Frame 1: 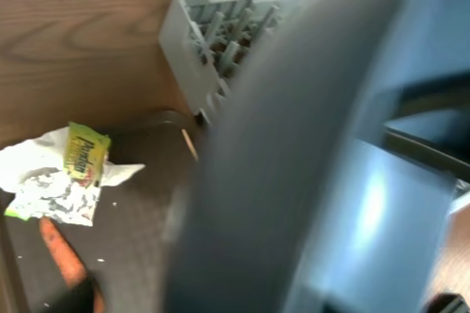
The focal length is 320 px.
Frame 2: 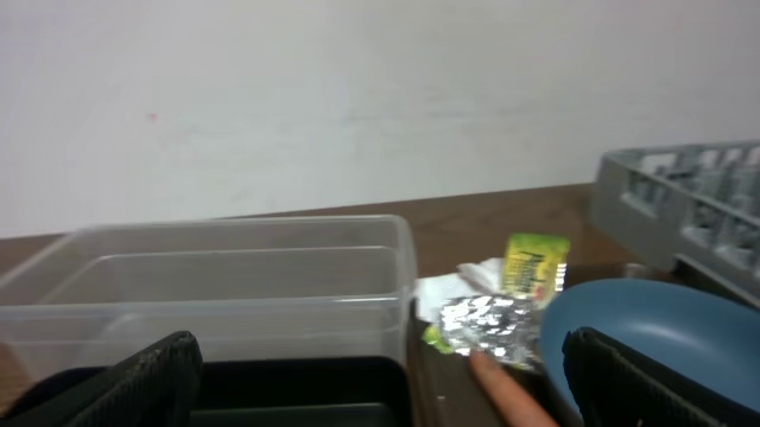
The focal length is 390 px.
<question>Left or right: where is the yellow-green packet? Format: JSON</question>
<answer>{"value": "right"}</answer>
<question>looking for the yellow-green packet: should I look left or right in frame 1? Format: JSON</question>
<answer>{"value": "left"}</answer>
